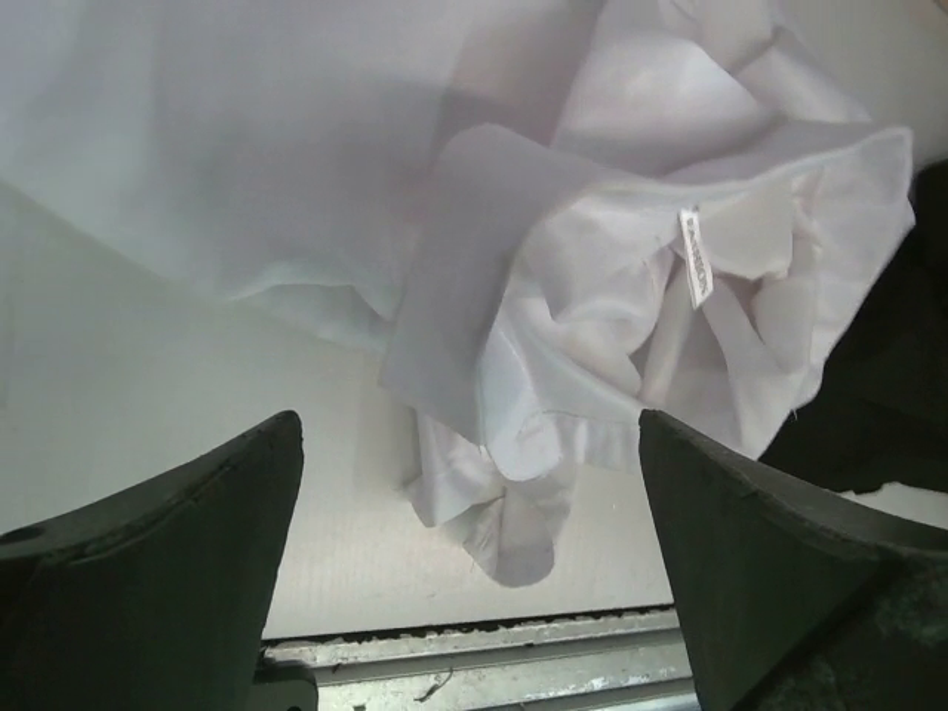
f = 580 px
Looking at this wrist camera image, in which direction, left or right, would the black garment at (874, 428) have to be shifted to sit in line with the gripper?
left
As seen in the frame, should the fabric at (485, 166) be carried up or down to reach the black garment at (874, 428)?
down
Which direction, right or left, would a robot push the fabric at (485, 166) to get it to the black garment at (874, 428)?
right
The fabric at (485, 166) doesn't move, so does the black garment at (874, 428) have to travel farther from the camera or closer to the camera to get to it?
closer
